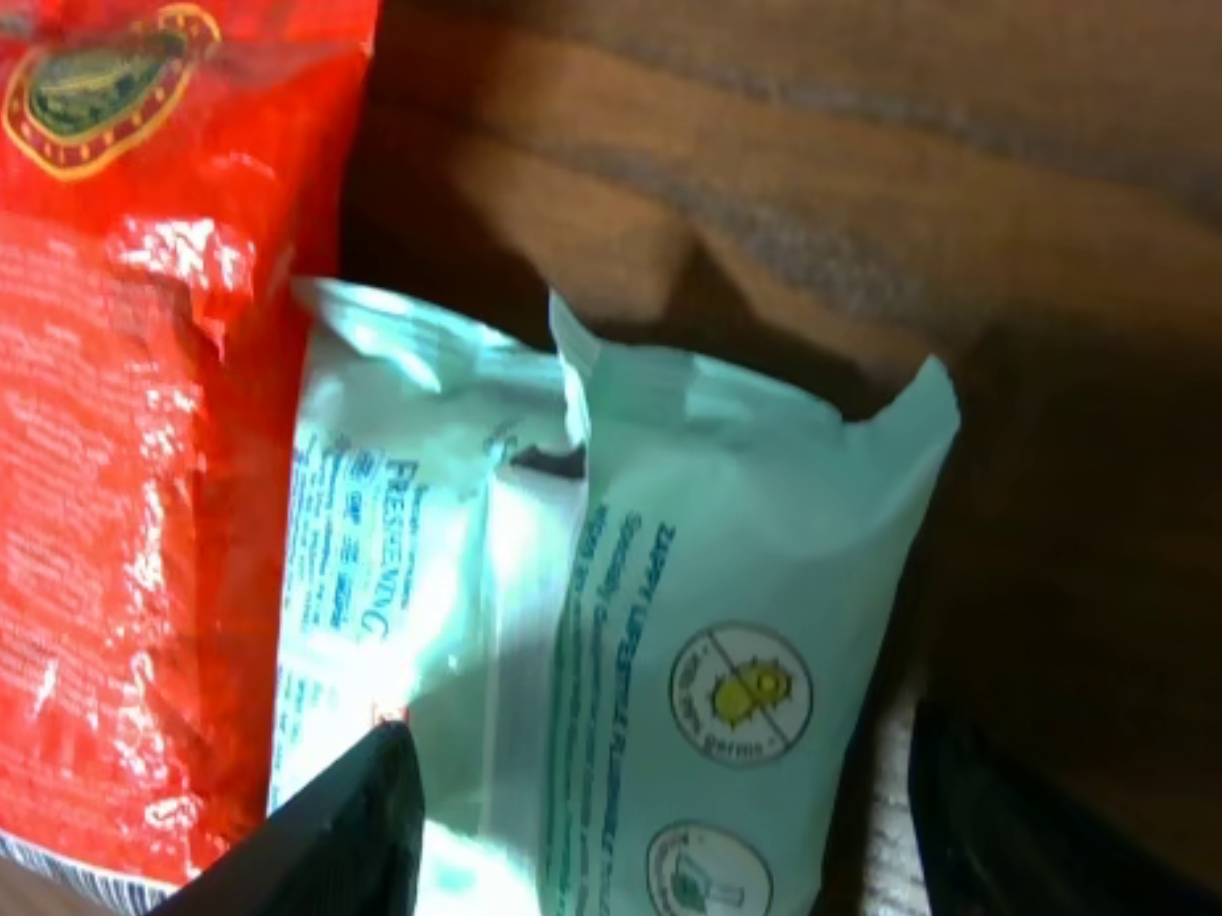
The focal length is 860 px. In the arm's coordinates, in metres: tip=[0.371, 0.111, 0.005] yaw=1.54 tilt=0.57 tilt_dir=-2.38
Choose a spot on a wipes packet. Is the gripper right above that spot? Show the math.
Wipes packet: pixel (732, 637)
Going straight down, the gripper lands at: (642, 786)
Offset right in the picture ≈ 0.014 m
Offset up in the picture ≈ 0.020 m
Picture right, in the arm's axes = (cos(yaw), sin(yaw)) = (cos(1.54), sin(1.54)) = (0.031, 1.000)
Picture up, in the arm's axes = (-sin(yaw), cos(yaw)) = (-1.000, 0.031)
Move = offset right · picture right + offset up · picture up = 0.014 · (0.031, 1.000) + 0.020 · (-1.000, 0.031) = (-0.020, 0.015) m
Target = tip + move = (0.371, 0.111) + (-0.020, 0.015) = (0.351, 0.126) m
Distance to move = √((-0.020)² + 0.015²) = 0.025 m
Lined up (within 0.02 m)? 0.025 ≥ 0.02, so no
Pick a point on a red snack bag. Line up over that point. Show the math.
Red snack bag: pixel (96, 394)
Going straight down, the gripper lands at: (642, 786)
Offset right in the picture ≈ -0.063 m
Offset up in the picture ≈ 0.043 m
Picture right, in the arm's axes = (cos(yaw), sin(yaw)) = (cos(1.54), sin(1.54)) = (0.031, 1.000)
Picture up, in the arm's axes = (-sin(yaw), cos(yaw)) = (-1.000, 0.031)
Move = offset right · picture right + offset up · picture up = -0.063 · (0.031, 1.000) + 0.043 · (-1.000, 0.031) = (-0.045, -0.062) m
Target = tip + move = (0.371, 0.111) + (-0.045, -0.062) = (0.326, 0.049) m
Distance to move = √((-0.045)² + (-0.062)²) = 0.077 m
Already lined up (within 0.02 m)? 0.077 ≥ 0.02, so no
